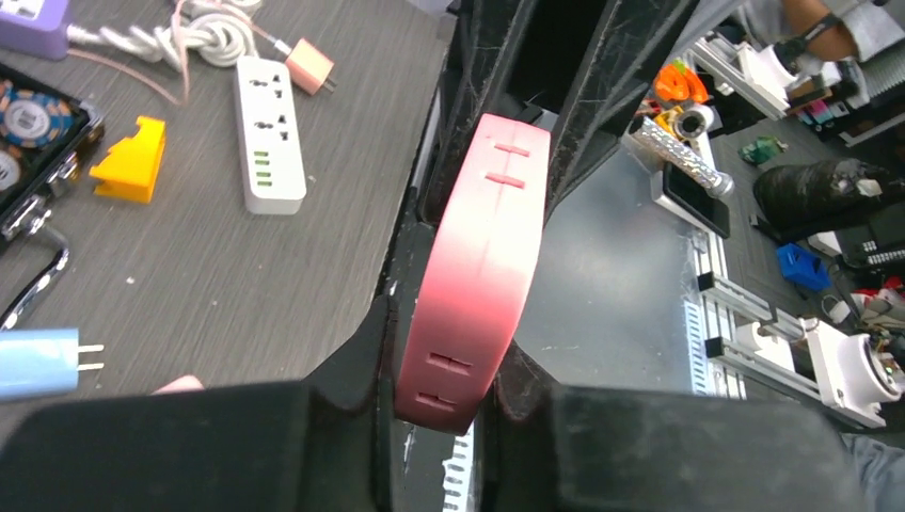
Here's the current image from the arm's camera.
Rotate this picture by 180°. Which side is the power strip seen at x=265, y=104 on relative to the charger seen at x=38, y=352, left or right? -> left
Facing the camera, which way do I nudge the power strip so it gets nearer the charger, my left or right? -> right
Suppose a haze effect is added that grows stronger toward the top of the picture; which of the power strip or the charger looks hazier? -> the power strip
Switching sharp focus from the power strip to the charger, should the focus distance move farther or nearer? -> nearer
